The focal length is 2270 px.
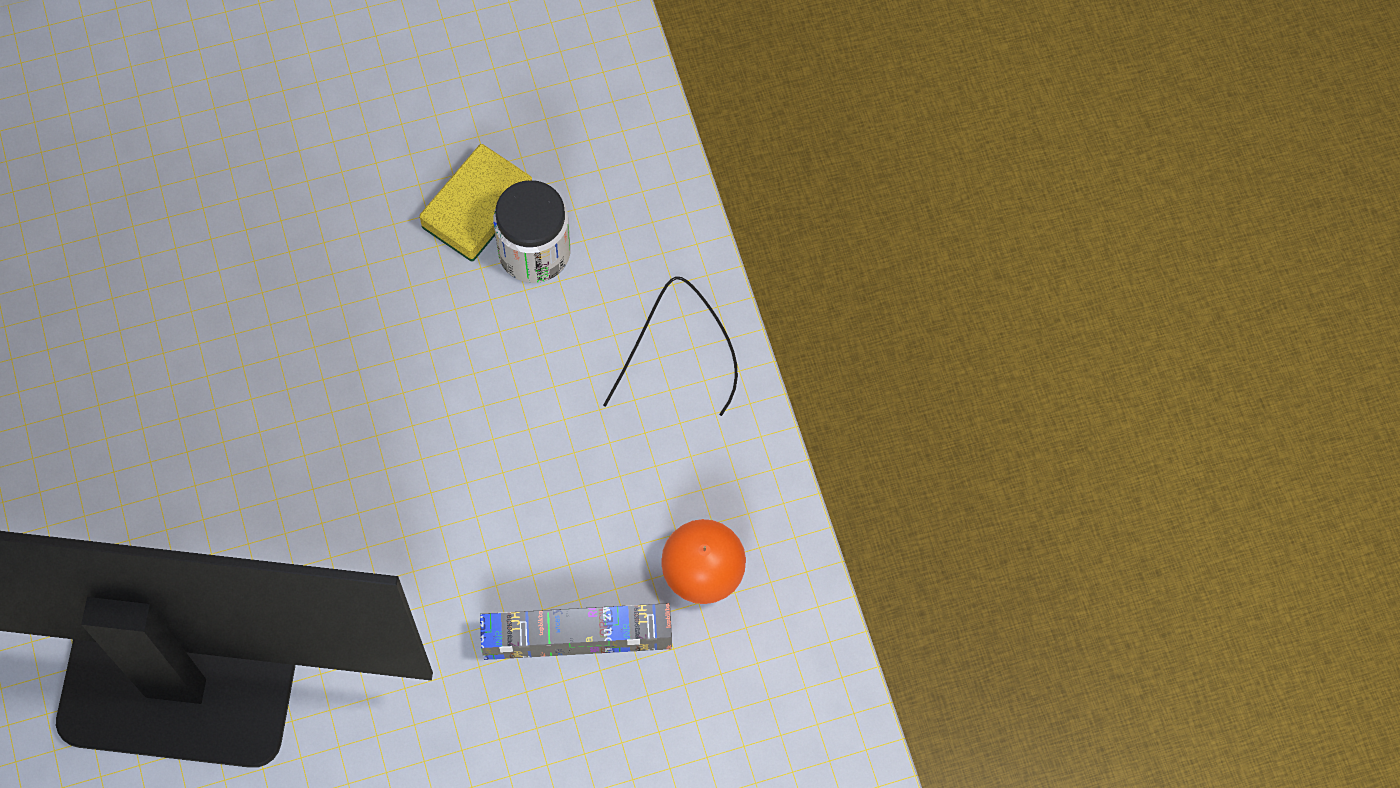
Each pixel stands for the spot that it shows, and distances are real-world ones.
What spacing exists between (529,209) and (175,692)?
59.2cm

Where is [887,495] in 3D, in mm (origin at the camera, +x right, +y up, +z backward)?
(256, -139, -3102)

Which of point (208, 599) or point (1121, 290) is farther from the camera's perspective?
point (1121, 290)

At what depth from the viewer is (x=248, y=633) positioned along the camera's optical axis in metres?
2.030

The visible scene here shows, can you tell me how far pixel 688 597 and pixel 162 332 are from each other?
2.042 feet

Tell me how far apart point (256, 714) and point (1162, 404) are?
1.467 metres

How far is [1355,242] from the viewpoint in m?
3.255

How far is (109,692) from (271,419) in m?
0.319

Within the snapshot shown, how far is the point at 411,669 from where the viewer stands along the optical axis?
208.9cm

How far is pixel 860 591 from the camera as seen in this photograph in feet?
10.014

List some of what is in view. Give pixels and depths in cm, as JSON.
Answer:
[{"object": "monitor", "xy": [199, 617], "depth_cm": 199.6}, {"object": "box", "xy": [576, 631], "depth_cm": 220.7}]

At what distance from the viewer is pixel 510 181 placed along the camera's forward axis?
239.6 cm

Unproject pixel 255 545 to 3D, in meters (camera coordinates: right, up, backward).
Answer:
(-0.446, -0.152, -2.277)

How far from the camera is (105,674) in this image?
7.272ft

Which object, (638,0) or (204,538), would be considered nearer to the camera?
(204,538)

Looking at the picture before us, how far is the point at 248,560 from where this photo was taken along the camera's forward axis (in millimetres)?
1829

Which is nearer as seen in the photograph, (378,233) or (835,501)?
(378,233)

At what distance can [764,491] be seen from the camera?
2309 mm
